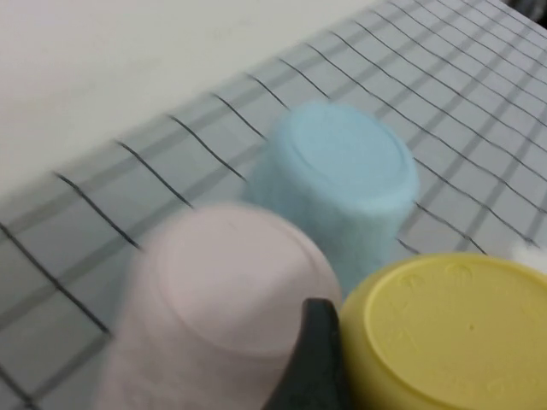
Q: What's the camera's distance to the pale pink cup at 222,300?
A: about 147 millimeters
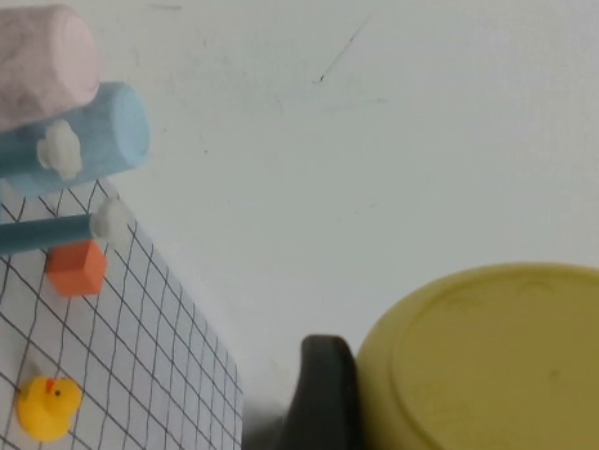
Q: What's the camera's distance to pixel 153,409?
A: about 829 millimeters
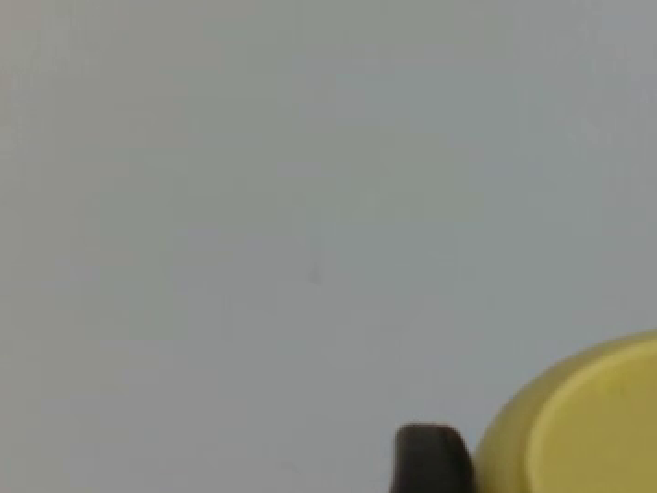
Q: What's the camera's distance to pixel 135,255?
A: about 620 millimeters
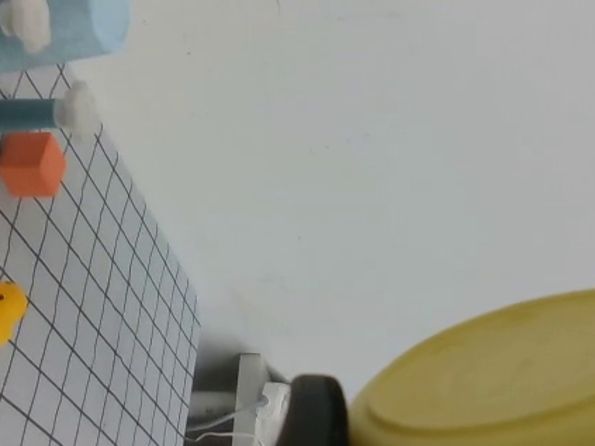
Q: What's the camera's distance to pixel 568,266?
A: about 960 millimeters
